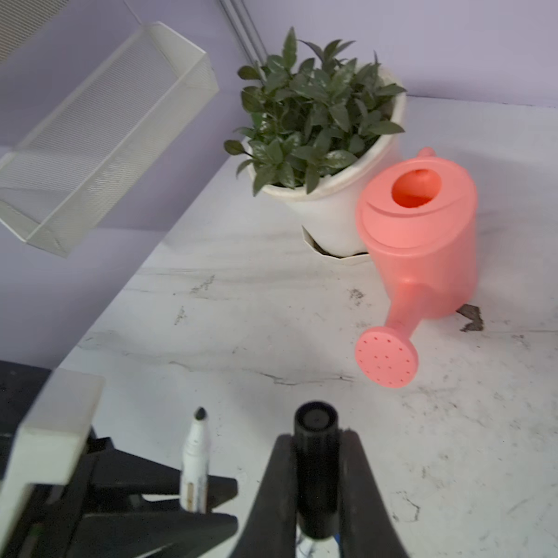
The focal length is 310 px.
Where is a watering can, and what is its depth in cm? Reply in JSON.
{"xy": [427, 285], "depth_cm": 26.1}
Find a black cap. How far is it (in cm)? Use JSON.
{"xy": [315, 415], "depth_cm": 8.3}
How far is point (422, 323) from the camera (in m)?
0.32
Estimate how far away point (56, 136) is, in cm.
45.0
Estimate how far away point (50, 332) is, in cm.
55.7
